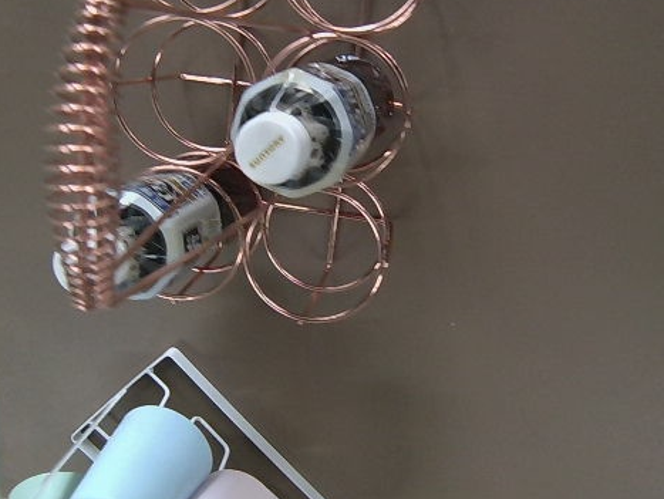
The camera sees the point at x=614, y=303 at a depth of 0.506 meters.
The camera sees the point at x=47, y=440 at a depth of 0.597 meters.
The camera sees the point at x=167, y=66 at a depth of 0.484 meters.
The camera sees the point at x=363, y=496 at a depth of 0.581 meters.
